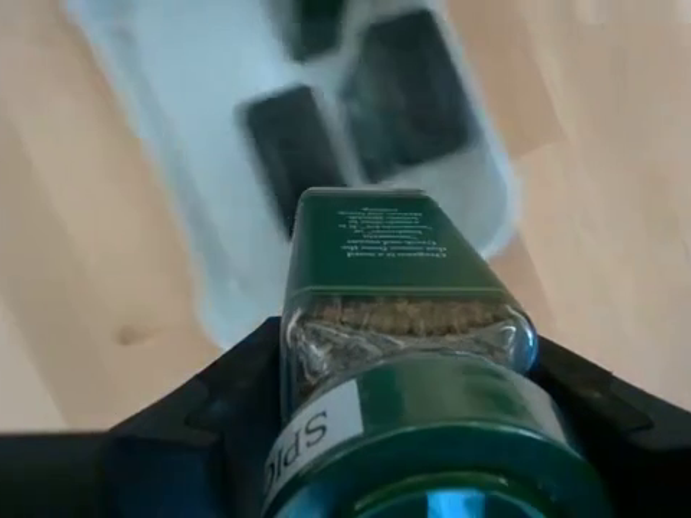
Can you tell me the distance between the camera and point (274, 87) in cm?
25.1

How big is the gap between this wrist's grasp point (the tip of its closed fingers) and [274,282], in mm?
160

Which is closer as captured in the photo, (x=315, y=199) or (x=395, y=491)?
(x=395, y=491)

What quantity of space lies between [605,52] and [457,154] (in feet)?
0.511

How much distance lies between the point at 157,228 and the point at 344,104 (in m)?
0.123

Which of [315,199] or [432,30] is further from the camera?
[432,30]

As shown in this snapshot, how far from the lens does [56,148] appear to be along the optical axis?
0.249 m

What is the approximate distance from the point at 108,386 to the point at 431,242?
0.757 ft

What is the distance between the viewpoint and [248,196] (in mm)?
256

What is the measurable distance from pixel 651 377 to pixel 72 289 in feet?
1.126

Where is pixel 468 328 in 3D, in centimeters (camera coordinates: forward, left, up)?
(8.0, -2.1, -1.2)

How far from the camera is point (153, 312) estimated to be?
26.0cm

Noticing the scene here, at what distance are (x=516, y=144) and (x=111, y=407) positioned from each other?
274mm

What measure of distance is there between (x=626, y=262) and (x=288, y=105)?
0.713 feet

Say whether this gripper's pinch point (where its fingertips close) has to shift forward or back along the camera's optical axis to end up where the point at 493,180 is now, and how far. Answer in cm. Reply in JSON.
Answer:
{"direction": "forward", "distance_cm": 7.9}

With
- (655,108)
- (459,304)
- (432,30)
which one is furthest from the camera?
(655,108)

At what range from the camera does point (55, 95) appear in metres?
0.247

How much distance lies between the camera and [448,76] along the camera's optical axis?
0.581ft

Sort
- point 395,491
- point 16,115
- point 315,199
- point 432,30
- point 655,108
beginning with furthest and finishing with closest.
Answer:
point 655,108 → point 16,115 → point 432,30 → point 315,199 → point 395,491

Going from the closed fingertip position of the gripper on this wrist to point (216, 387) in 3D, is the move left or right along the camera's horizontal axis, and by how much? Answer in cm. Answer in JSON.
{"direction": "left", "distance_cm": 2.9}

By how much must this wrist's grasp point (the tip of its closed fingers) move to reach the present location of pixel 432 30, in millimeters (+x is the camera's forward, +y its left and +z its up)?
(66, -22, 104)

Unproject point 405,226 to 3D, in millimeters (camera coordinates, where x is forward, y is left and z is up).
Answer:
(114, -15, 8)

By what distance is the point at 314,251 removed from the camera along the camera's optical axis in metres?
0.100

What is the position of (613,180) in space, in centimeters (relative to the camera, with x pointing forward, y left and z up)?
(27.3, -15.8, 4.6)

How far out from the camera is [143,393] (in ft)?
0.863

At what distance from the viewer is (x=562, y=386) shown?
7.3cm

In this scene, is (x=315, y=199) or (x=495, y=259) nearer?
(x=315, y=199)
